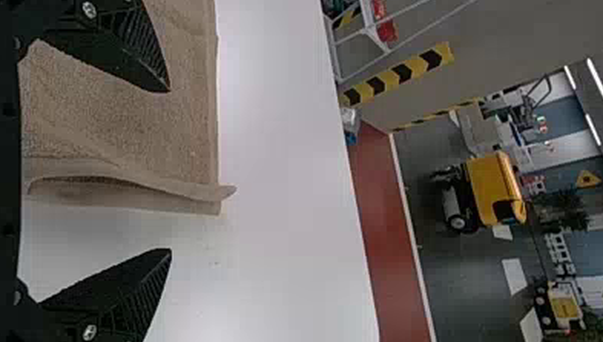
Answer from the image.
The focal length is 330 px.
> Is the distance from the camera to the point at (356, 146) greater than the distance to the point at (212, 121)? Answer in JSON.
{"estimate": true}
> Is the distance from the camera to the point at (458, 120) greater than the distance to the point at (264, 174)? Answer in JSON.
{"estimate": true}
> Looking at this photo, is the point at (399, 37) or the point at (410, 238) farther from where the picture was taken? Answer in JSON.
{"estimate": "point at (410, 238)"}
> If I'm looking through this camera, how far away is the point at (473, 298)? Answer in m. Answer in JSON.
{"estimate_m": 3.72}
